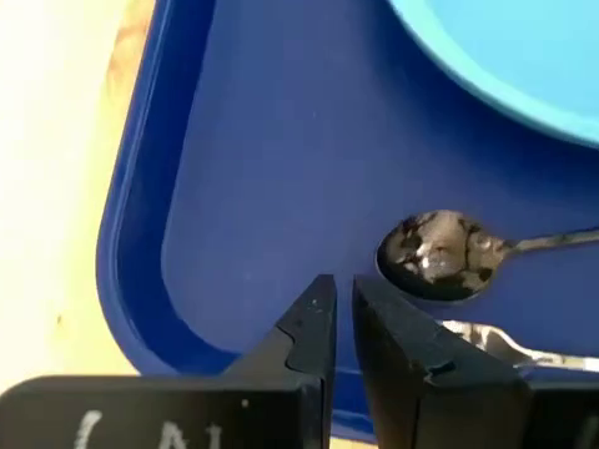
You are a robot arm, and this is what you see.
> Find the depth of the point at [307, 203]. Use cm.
Its depth is about 18.7 cm.
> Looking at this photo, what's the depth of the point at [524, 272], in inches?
The depth is 6.6 in.
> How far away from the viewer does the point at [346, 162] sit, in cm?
18.8 cm, roughly.
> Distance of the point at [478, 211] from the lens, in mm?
The camera is 175 mm from the point at [478, 211].
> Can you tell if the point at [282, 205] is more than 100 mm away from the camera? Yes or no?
Yes.
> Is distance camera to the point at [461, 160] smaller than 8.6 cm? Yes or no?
No.
